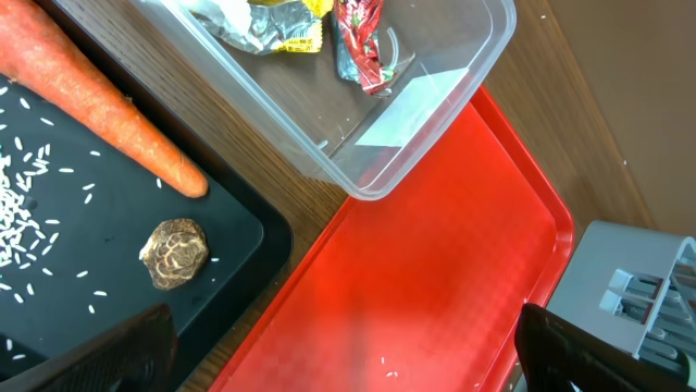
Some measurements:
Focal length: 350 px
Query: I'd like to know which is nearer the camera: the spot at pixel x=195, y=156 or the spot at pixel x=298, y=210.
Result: the spot at pixel x=195, y=156
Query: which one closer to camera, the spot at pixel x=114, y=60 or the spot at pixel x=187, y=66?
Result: the spot at pixel x=114, y=60
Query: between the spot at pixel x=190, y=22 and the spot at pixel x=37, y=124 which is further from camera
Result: the spot at pixel x=37, y=124
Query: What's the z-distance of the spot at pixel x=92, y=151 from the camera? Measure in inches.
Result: about 8.6 inches
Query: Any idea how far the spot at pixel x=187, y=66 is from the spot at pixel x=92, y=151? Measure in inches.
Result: about 3.2 inches
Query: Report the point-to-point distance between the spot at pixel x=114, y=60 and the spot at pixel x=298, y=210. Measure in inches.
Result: about 6.1 inches
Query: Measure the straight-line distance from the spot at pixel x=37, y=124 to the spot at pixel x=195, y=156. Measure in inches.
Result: about 3.4 inches
